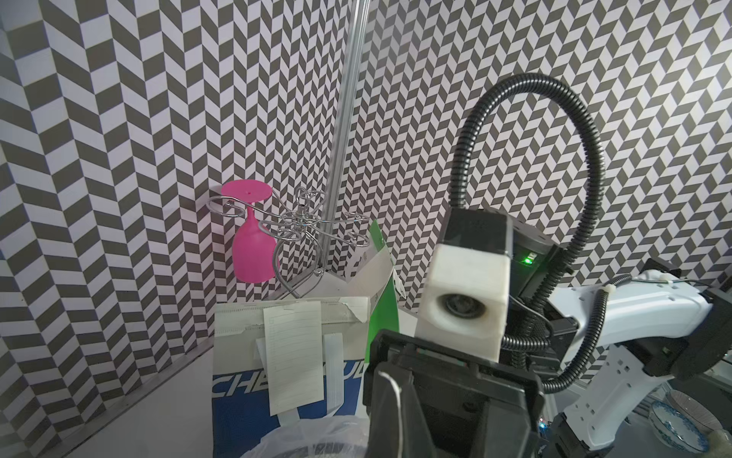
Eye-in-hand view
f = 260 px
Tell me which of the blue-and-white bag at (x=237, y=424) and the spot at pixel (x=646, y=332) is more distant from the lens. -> the blue-and-white bag at (x=237, y=424)
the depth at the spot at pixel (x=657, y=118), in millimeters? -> 519 millimeters
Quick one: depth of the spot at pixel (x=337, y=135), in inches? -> 28.2 inches
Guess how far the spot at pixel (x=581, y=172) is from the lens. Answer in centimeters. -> 59.4 centimeters
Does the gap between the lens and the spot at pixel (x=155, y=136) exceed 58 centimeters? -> nope
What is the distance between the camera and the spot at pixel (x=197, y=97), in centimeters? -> 37.2 centimeters
